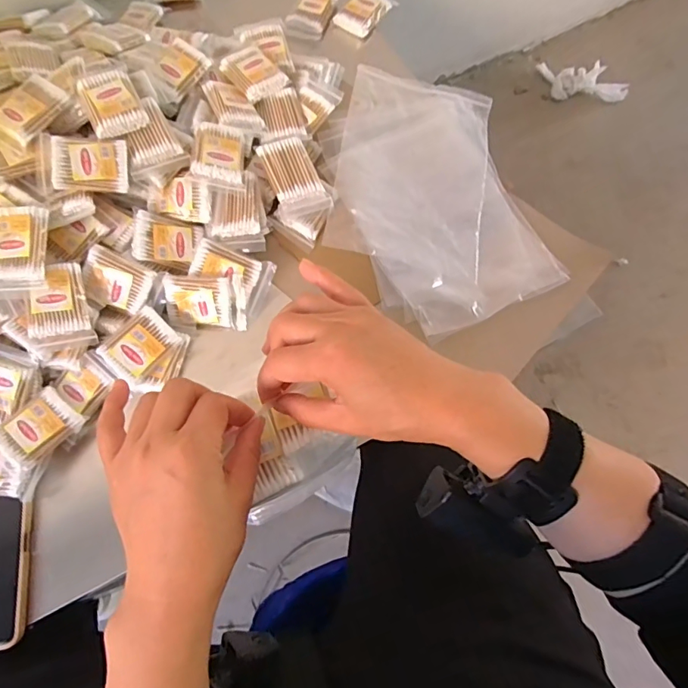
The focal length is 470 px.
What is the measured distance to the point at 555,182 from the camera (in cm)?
127.1

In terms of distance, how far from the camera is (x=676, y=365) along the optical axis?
111.4 cm

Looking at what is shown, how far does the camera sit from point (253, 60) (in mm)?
610

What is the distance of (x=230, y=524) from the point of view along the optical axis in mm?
239

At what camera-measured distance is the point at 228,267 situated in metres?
0.529

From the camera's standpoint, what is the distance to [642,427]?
1.061 metres

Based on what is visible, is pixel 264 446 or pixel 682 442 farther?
pixel 682 442

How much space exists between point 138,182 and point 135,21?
350 millimetres

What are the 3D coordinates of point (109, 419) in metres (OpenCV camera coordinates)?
(-0.138, 0.045, 0.264)

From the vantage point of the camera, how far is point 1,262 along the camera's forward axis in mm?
446

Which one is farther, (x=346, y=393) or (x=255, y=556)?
(x=255, y=556)

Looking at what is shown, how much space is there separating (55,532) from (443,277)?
519 mm

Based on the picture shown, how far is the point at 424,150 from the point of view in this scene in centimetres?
64.5

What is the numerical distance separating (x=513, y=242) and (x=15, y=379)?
0.591 metres

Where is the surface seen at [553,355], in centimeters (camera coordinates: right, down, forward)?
(47.6, 2.9, 110.9)

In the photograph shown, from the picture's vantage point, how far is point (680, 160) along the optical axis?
1377mm

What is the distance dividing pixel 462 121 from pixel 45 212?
53.4 centimetres

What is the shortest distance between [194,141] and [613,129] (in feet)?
4.286

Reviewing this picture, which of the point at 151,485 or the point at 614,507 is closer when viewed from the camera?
the point at 151,485

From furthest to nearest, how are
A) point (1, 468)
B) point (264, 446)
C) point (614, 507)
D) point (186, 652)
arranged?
point (1, 468)
point (264, 446)
point (614, 507)
point (186, 652)

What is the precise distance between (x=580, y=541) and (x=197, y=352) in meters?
0.421

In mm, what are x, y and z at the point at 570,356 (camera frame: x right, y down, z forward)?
(512, 31, 1108)

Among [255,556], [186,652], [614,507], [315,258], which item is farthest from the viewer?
[255,556]
